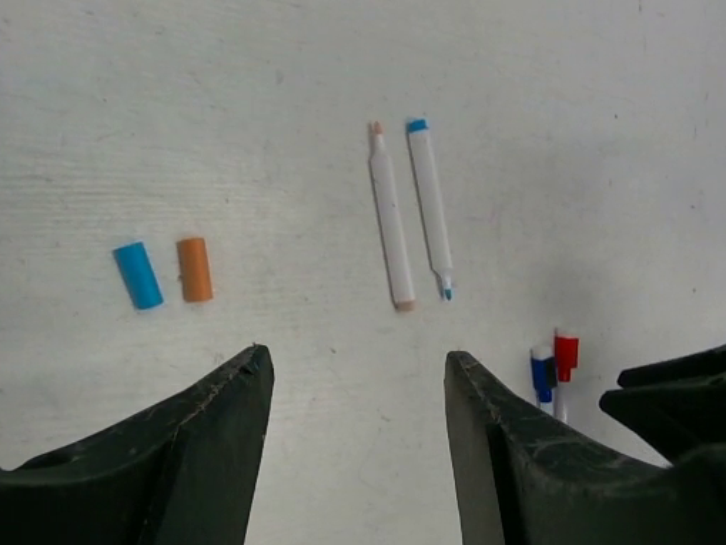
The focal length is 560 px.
1. Can you tell how far the point at x=384, y=37 is from the camera? (Unit: centimetres)
33.9 cm
2. How far apart, point to point, are the point at x=367, y=141 and the point at x=109, y=37? (Unit: centimetres)
14.1 cm
3. I need the actual distance from the point at x=384, y=37 to the point at x=642, y=444, not the on-screen one. (Unit: centimetres)
40.0 cm
